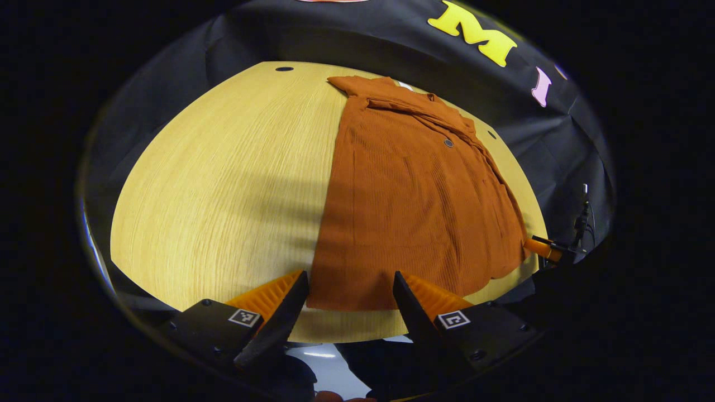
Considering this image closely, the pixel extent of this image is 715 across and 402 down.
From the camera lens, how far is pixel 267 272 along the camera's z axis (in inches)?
5.00

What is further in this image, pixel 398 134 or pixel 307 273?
pixel 398 134

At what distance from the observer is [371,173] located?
0.20m

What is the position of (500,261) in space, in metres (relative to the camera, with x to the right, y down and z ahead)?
(0.231, 0.102, 0.202)

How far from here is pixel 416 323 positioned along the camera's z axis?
8.2cm

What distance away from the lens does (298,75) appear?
0.30m

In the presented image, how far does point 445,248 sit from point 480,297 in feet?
0.38

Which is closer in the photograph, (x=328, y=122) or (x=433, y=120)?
(x=328, y=122)

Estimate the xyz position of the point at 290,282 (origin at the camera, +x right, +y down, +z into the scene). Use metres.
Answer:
(-0.048, 0.064, 0.113)

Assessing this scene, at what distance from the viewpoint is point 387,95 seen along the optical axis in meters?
0.30

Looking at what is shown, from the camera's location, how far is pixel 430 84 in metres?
0.46

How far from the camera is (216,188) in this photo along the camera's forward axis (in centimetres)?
14.2

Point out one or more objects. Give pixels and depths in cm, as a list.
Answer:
- rust-orange ribbed knit garment (408, 206): 19.5 cm

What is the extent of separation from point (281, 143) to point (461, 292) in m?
0.30

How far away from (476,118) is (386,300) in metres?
0.85

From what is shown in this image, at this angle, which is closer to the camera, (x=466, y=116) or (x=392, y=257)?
(x=392, y=257)

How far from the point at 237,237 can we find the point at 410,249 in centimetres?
16.7

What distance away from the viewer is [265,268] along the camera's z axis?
5.04 inches
